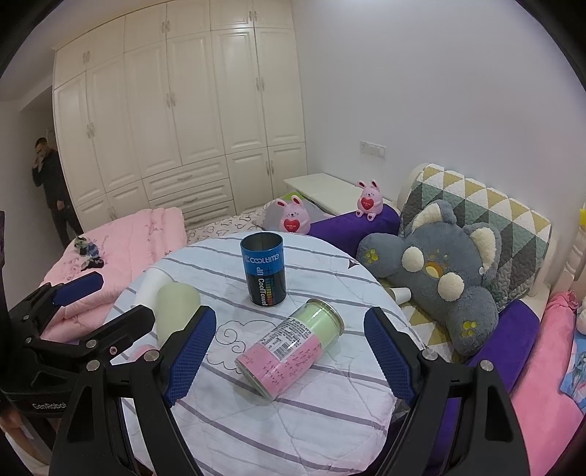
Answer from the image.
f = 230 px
1. Which sits closer to the camera, point (x=168, y=239) or point (x=293, y=60), in this frame?
point (x=168, y=239)
2. Point (x=373, y=270) — depth? Roughly is fine. Spell it out.
eighty-four centimetres
3. For this image, determine the depth of point (x=217, y=114). Roughly is fine. Spell it out.
one hundred sixty-three centimetres
4. How much farther away does point (x=333, y=143) sit than point (x=359, y=417)? Roughly is fine. Spell it out.
one hundred forty-five centimetres
5. How far is point (x=199, y=104) from where the picture was taken? Roughly is fine. Spell it out.
one hundred fifty-two centimetres
6. Estimate how far point (x=373, y=270) lies from point (x=199, y=104) in the physical scene. Roughly is fine. Spell it out.
one hundred eighty-four centimetres
